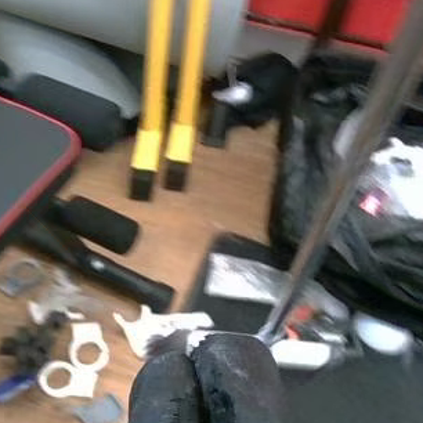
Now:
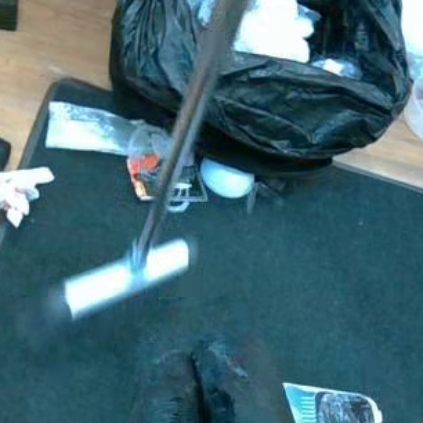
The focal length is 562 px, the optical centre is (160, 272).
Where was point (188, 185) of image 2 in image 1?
[342, 338]
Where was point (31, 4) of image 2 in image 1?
[199, 170]
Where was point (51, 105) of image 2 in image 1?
[211, 256]
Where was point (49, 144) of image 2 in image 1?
[208, 291]
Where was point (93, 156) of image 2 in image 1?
[249, 305]
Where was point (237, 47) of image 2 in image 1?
[394, 211]
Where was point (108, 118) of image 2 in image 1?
[264, 270]
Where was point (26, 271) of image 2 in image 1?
hidden
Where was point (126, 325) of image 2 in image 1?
out of view
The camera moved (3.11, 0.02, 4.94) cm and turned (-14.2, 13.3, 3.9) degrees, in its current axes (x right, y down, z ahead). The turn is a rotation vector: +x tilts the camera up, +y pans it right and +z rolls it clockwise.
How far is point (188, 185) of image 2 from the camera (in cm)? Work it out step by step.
Same point in image 1: (342, 338)
Lens distortion: small
Corrected for the turn = (342, 338) rotated by (14.2, -13.3, -3.9) degrees = (205, 190)
Shift in x = 205 - 188 = 17 px
Pixels from centre = 205 - 160 = 45 px
Depth = (focal length * move right - pixels from centre * move ahead) / shift = (562 * 3.11 - 45 * 4.94) / 17 = (1747.82 - 222.3) / 17 = 1525.52 / 17 = 89.7 cm
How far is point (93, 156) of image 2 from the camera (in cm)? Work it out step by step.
Same point in image 1: (249, 305)
Lens distortion: small
Corrected for the turn = (249, 305) rotated by (14.2, -13.3, -3.9) degrees = (115, 162)
Shift in x = 115 - 93 = 22 px
Pixels from centre = 115 - 160 = -45 px
Depth = (focal length * move right - pixels from centre * move ahead) / shift = (562 * 3.11 - (-45) * 4.94) / 22 = (1747.82 - (-222.3)) / 22 = 1970.12 / 22 = 89.6 cm
